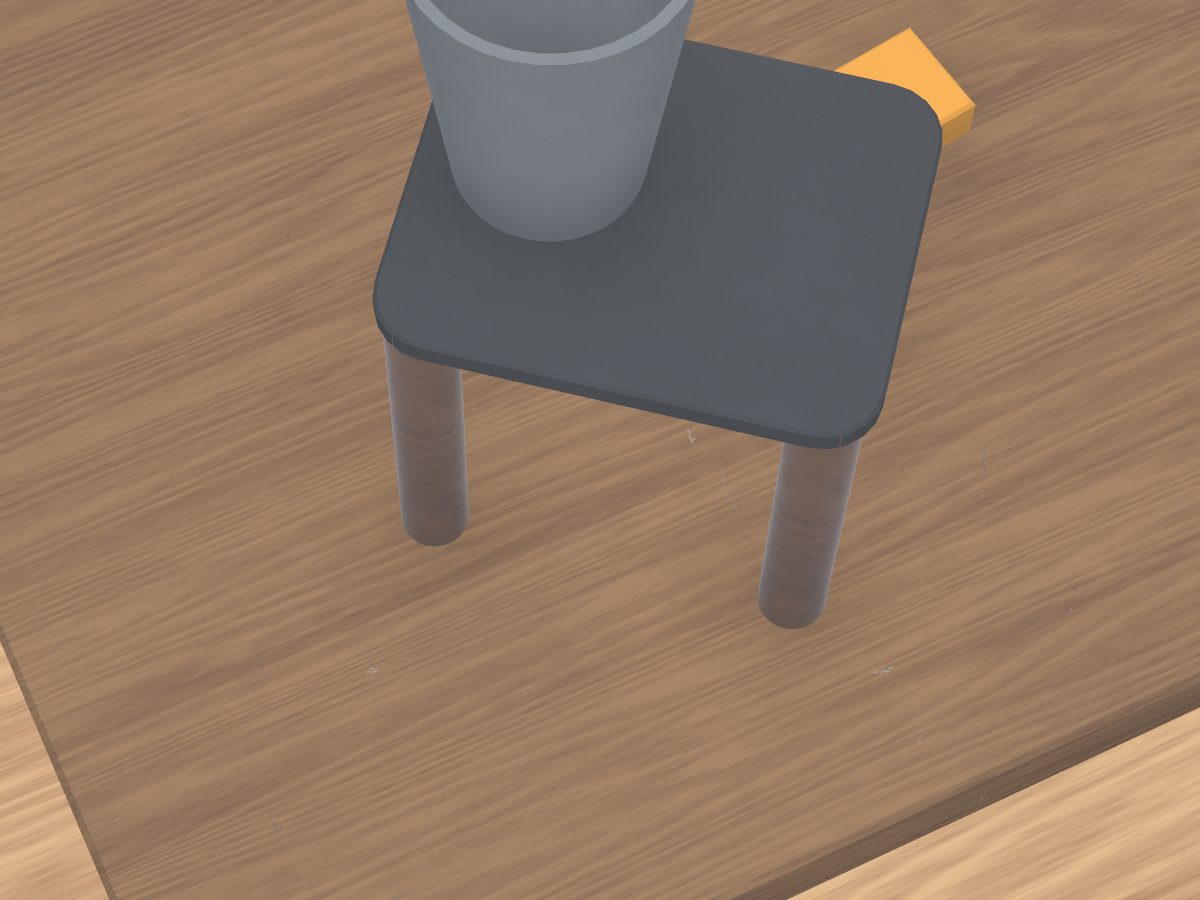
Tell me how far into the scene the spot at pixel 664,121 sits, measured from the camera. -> 728 millimeters
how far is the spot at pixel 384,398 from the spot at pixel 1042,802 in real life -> 801 millimeters
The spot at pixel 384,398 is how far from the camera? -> 826 millimeters
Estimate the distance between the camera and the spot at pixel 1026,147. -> 866 millimeters
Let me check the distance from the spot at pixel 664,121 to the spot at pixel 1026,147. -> 176 millimeters
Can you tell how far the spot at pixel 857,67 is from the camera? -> 857 millimeters
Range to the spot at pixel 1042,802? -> 1544 millimeters
